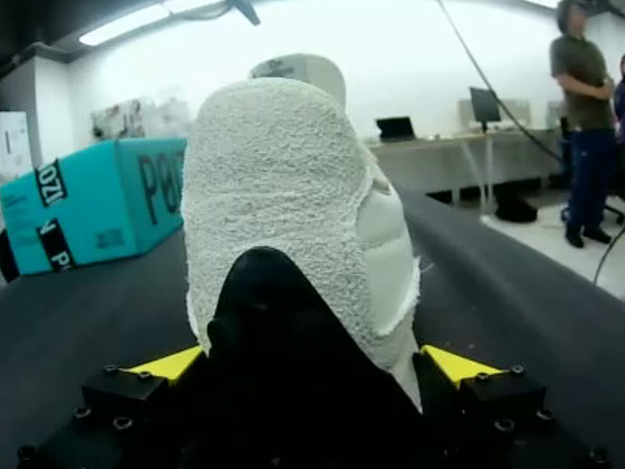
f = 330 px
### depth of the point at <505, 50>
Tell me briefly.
Roughly 2.96 m from the viewpoint.

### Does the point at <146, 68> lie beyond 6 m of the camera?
No.

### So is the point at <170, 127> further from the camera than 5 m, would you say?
No.

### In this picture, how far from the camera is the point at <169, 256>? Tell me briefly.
Around 0.37 m.

